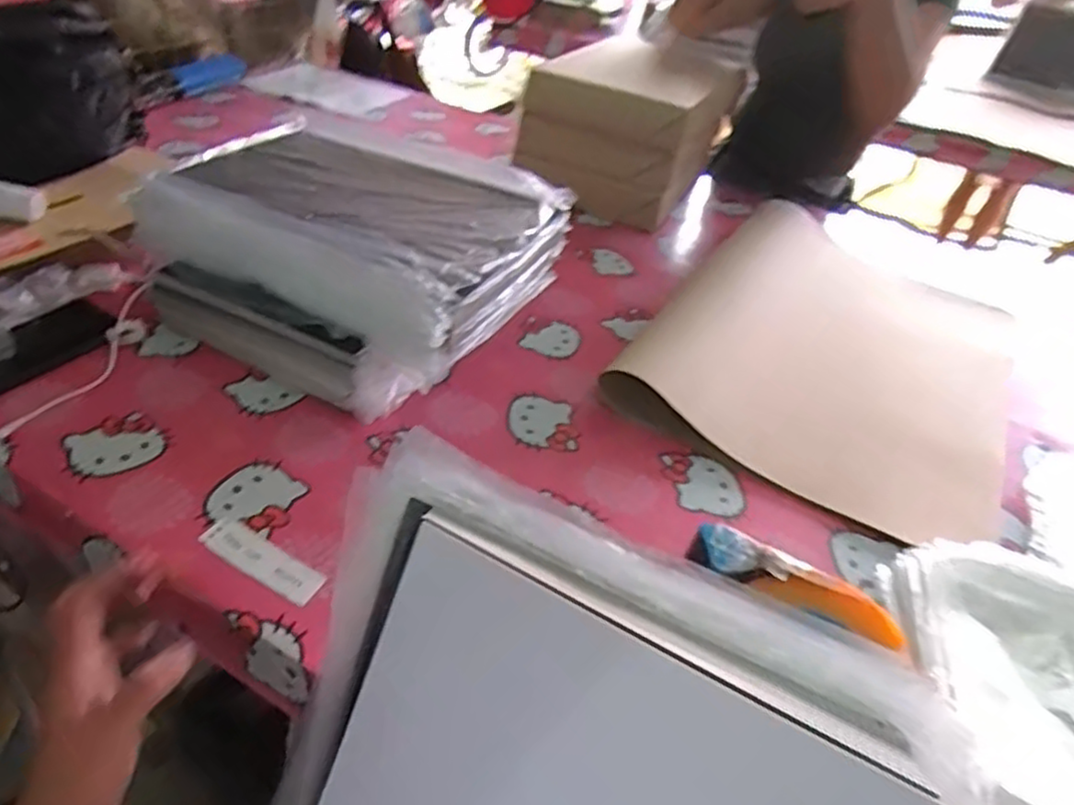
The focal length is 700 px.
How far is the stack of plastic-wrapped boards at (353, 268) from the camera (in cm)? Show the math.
Edges: (134, 241), (566, 241)
Actual size ≈ 49.6 cm
Apparent size = 566 - 134 = 432 px
Distance = focal length * actual size / apparent size = 700 * 49.6 / 432 = 80.4 cm
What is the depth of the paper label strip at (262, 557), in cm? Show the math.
Edges: (209, 527), (314, 595)
Actual size ≈ 9.9 cm
Apparent size = sqrt((314 - 209)^2 + (595 - 527)^2) = 125 px
Distance = focal length * actual size / apparent size = 700 * 9.9 / 125 = 55.4 cm
